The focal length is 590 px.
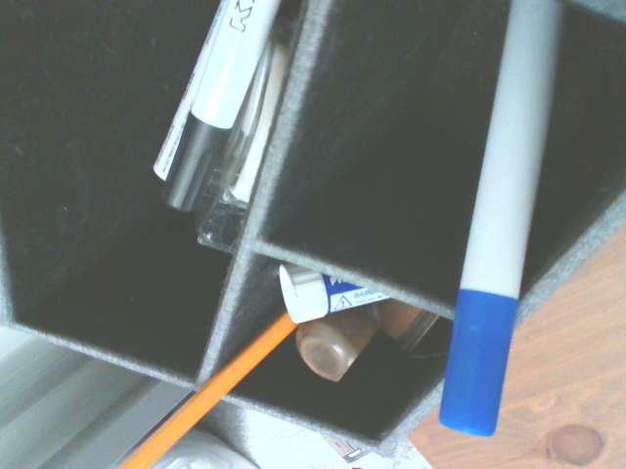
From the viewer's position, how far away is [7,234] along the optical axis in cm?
18.3

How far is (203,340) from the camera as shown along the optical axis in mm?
228

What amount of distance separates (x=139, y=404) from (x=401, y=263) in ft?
2.36

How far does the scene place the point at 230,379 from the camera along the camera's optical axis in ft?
0.69

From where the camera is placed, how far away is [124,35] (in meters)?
0.17

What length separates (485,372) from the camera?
5.58 inches

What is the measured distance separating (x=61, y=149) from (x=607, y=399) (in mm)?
222

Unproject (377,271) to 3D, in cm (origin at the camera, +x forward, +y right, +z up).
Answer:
(16.3, 1.7, -1.2)

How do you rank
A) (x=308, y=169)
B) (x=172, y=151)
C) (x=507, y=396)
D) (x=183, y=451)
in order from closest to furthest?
(x=308, y=169) < (x=172, y=151) < (x=507, y=396) < (x=183, y=451)

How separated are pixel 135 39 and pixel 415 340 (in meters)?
0.16

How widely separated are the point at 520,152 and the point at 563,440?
6.86 inches

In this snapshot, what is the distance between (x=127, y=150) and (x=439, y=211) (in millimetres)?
110

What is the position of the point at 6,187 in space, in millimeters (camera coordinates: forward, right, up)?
(171, -88, 12)

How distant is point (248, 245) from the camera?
16.1 cm

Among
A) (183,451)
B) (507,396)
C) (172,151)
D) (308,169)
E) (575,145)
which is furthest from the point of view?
(183,451)

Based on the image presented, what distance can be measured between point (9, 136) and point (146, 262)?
95mm

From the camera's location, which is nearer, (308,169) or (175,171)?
(308,169)

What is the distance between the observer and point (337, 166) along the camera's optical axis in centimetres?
17.7

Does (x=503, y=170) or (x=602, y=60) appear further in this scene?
(x=602, y=60)

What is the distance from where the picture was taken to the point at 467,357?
0.14m

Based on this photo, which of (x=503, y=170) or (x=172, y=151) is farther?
(x=172, y=151)

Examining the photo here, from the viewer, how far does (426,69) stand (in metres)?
0.20

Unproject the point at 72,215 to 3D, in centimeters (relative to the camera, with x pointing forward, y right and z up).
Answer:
(20.5, -8.3, 0.5)
